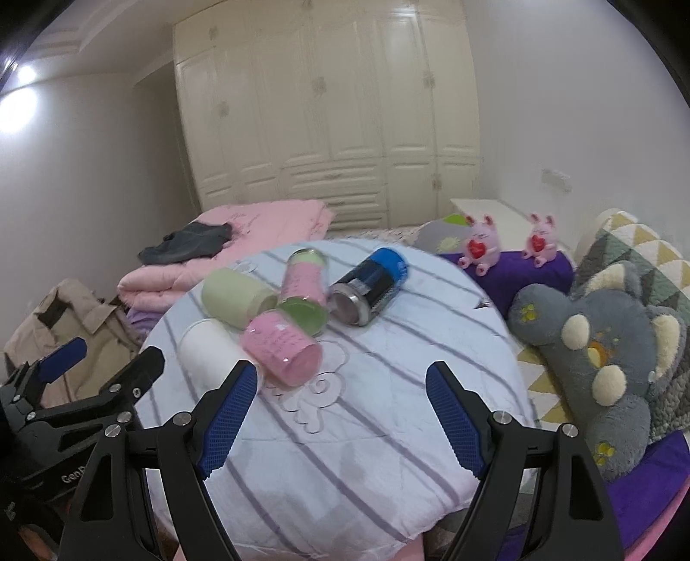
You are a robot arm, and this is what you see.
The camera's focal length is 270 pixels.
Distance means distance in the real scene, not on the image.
Q: distance between the spot at pixel (200,121) and the spot at pixel (384,256)?
=> 7.2 feet
Q: distance between the spot at pixel (183,99) and the spot at pixel (537,256)?
=> 8.4 feet
Q: distance between the spot at pixel (500,439) and the spot at pixel (456,202)?
=> 5.8 feet
Compared to the spot at pixel (537,256), how much farther from the lens is the spot at pixel (456,202)?
=> 2.9 feet
Check if the spot at pixel (384,256) is closer to camera than the spot at pixel (183,99).
=> yes
Compared with the spot at pixel (200,121), is the spot at pixel (500,439) farther from the camera?
=> no
Quick sanity check: the spot at pixel (322,126) more than 3 feet out from the camera?
=> yes
